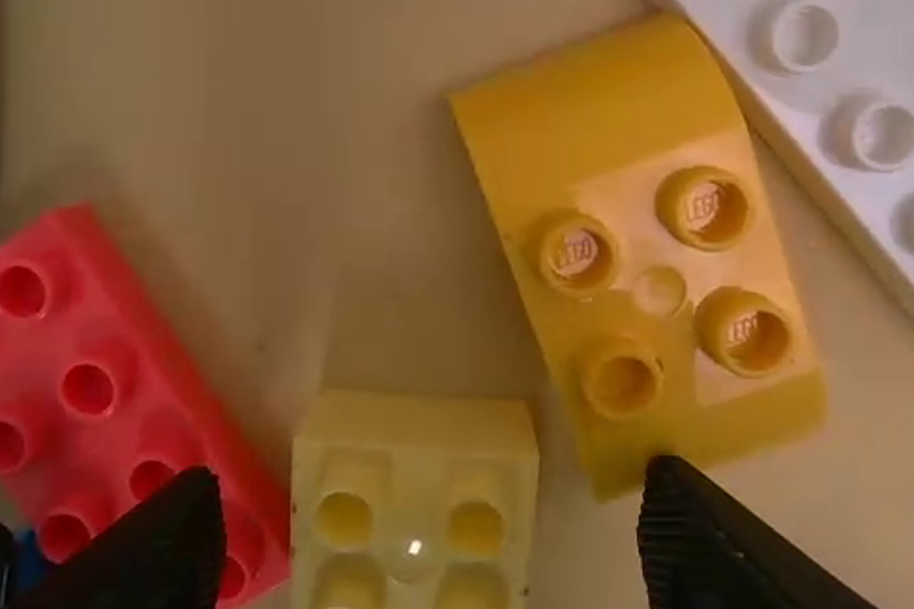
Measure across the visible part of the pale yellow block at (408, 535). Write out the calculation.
Actual size ~ 3.2 cm
Edges: (290, 534), (530, 537)
Apparent size = sqrt((530 - 290)**2 + (537 - 534)**2) = 240 px
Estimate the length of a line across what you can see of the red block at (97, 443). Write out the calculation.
Actual size ~ 3.2 cm
Edges: (15, 500), (197, 375)
Apparent size = sqrt((197 - 15)**2 + (500 - 375)**2) = 221 px
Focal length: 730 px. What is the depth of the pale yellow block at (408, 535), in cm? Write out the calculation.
Depth = focal length * actual size / apparent size = 730 * 3.2 / 240 = 9.7 cm
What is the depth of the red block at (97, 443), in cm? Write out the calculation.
Depth = focal length * actual size / apparent size = 730 * 3.2 / 221 = 10.6 cm
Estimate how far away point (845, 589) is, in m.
0.061
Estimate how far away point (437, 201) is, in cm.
11.0
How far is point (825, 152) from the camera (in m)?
0.098
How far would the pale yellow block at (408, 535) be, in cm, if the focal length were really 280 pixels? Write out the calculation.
Depth = focal length * actual size / apparent size = 280 * 3.2 / 240 = 3.7 cm
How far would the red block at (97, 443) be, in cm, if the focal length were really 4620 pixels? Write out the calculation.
Depth = focal length * actual size / apparent size = 4620 * 3.2 / 221 = 66.9 cm
